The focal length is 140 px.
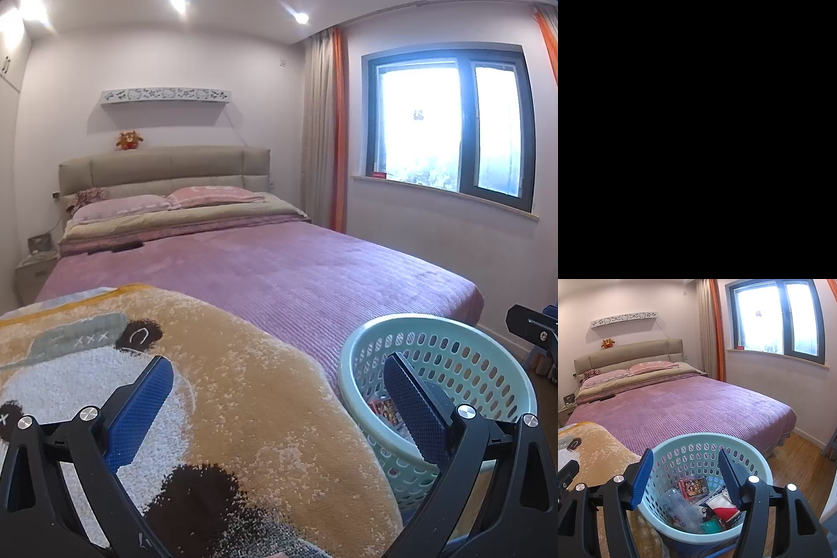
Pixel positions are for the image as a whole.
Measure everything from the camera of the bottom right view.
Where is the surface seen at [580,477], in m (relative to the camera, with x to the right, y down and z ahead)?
(-0.229, 0.118, 0.182)

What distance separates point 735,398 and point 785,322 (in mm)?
1334

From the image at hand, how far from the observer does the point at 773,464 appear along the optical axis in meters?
1.071

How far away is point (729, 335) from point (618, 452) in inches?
91.61

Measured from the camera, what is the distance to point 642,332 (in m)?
1.906

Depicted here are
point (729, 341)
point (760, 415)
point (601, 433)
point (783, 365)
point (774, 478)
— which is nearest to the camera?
point (601, 433)

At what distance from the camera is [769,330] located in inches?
55.88

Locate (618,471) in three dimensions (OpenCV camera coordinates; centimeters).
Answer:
(-14.8, 10.1, 21.6)

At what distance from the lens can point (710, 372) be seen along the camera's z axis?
7.980 feet

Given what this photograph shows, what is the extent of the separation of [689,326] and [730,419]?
236.2cm

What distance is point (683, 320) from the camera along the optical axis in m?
2.169

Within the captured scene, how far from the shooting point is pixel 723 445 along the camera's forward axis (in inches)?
13.69

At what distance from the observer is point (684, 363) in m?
2.065

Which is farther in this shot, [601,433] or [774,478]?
[774,478]

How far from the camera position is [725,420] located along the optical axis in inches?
29.95

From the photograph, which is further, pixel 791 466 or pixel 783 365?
pixel 783 365

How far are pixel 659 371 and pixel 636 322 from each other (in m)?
1.152

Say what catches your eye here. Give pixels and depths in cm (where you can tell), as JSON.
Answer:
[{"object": "purple cover", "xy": [687, 407], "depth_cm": 93.0}, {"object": "clear plastic bottle", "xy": [681, 506]}, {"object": "mint-green perforated basket", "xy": [710, 436], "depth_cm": 35.1}, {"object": "red-and-white wrapper", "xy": [721, 504], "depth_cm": 27.1}, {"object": "red printed pack", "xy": [694, 486], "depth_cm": 35.5}]
